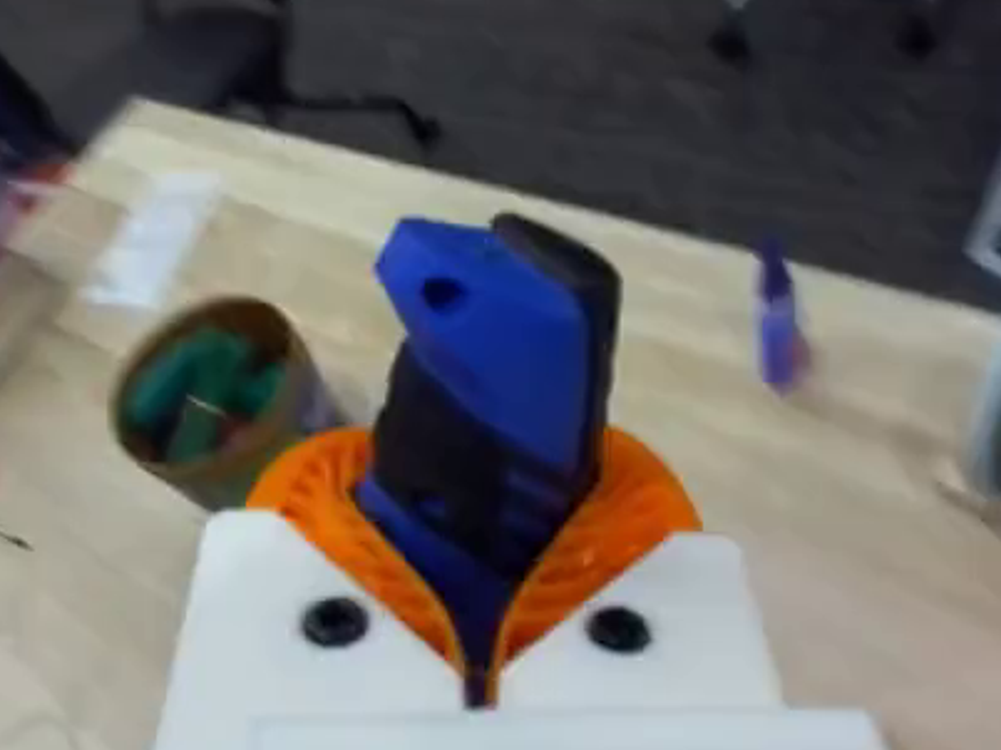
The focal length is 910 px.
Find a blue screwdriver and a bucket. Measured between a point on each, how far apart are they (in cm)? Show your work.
Blue screwdriver: at (495, 371), depth ≈ 15.8 cm
Bucket: at (209, 393), depth ≈ 62.3 cm
Gap in the image plane ≈ 17.6 cm
Depth gap = 62.3 - 15.8 = 46.5 cm
Straight-line distance = √(gap in the image plane² + depth gap²) = √(17.6² + 46.5²) = 49.7 cm
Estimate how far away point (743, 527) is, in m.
0.53
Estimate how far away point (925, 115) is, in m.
1.82
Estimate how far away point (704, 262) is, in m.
0.65
